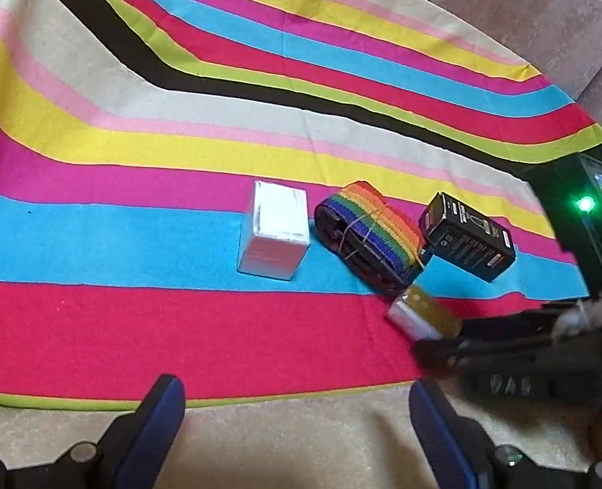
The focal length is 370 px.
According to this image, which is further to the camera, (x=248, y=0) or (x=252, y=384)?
(x=248, y=0)

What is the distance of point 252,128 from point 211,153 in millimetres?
61

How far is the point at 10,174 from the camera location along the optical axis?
193mm

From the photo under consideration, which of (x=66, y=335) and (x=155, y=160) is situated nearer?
(x=66, y=335)

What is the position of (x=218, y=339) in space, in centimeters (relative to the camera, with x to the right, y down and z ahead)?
(-4.5, 5.1, 19.1)

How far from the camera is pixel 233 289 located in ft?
0.70

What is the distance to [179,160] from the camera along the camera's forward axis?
270 millimetres

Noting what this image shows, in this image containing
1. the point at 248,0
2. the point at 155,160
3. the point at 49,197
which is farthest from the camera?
the point at 248,0

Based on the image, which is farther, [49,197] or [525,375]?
[49,197]

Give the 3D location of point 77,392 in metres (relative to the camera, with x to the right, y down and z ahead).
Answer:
(-0.110, 0.069, 0.145)

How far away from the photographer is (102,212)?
21.6cm

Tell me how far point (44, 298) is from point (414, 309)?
8.61 inches

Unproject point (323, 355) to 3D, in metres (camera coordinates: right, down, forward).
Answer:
(0.013, 0.064, 0.205)

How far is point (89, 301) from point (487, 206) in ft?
1.33

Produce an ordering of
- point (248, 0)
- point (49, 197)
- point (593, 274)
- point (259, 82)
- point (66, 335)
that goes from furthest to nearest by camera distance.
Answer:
point (248, 0), point (259, 82), point (49, 197), point (66, 335), point (593, 274)

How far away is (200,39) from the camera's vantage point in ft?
1.32

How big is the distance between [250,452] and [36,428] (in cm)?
10.8

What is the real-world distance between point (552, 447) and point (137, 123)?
42.9cm

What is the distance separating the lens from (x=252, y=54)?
1.458 ft

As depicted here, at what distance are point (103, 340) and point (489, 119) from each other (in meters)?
0.67

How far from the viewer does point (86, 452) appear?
0.07 meters

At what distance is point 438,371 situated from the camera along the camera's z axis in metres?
0.22

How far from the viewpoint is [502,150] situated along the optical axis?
0.55 m
